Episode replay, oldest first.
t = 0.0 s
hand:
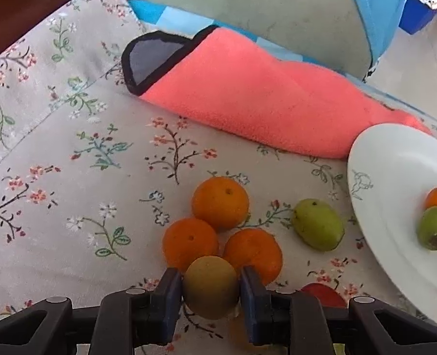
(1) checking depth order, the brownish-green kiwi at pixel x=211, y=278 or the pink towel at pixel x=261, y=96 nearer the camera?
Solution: the brownish-green kiwi
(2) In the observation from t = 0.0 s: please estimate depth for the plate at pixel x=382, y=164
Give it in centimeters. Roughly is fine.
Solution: 28 cm
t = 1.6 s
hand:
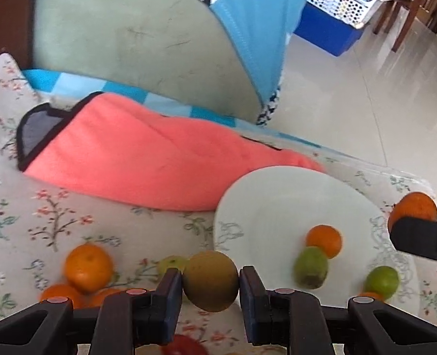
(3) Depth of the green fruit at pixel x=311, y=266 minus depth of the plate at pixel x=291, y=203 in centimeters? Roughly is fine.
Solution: -7 cm
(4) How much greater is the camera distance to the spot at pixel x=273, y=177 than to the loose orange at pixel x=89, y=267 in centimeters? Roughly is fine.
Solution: 13 cm
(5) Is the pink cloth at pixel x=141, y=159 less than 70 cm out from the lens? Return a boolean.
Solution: true
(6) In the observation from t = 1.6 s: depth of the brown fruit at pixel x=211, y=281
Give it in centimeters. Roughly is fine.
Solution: 14 cm
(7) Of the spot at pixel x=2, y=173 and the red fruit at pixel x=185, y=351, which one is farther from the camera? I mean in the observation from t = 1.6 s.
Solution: the spot at pixel x=2, y=173
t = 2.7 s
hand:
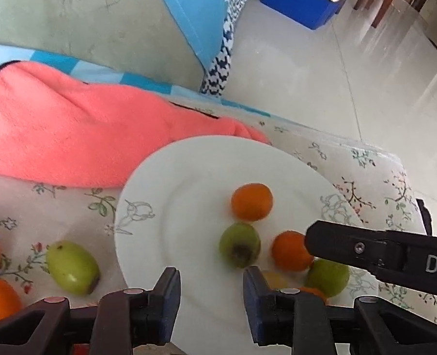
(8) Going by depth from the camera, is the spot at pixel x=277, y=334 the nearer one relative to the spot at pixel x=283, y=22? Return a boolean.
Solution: true
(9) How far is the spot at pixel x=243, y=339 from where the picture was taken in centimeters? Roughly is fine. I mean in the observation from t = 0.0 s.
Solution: 18 cm
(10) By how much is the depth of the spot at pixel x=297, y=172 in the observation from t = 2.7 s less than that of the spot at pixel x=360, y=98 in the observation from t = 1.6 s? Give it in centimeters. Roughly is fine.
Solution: 109 cm
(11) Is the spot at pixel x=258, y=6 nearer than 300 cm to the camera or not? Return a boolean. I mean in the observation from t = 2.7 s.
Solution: true
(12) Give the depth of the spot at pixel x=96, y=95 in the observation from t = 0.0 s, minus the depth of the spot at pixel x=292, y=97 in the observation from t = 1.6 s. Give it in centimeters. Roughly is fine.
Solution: -97 cm
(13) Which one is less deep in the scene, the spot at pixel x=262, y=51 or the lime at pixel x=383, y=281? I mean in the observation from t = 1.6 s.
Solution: the lime at pixel x=383, y=281
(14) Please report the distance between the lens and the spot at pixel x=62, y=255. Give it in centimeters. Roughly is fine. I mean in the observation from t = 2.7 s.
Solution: 19 cm
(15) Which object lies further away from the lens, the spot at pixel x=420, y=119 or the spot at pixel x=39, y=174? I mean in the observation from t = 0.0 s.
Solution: the spot at pixel x=420, y=119
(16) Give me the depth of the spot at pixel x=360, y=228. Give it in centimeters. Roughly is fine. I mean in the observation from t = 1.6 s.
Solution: 34 cm
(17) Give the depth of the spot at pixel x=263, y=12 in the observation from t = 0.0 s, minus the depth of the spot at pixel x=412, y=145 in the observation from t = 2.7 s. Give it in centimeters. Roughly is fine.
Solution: -82 cm
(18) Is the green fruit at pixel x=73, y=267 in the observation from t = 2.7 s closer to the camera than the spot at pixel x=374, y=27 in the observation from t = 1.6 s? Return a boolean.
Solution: true
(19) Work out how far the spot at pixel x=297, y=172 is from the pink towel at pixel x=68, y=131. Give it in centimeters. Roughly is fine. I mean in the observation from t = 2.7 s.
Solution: 20 cm
